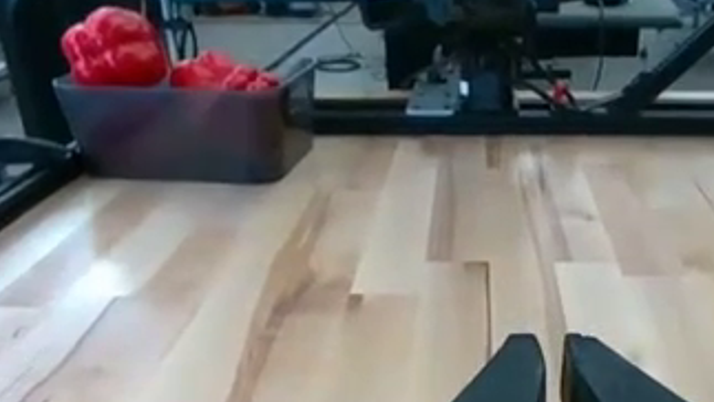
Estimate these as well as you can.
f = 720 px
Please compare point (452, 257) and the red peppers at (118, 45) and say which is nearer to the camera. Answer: point (452, 257)
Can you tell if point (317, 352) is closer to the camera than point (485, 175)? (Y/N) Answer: Y
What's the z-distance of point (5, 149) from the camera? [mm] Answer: 652 millimetres
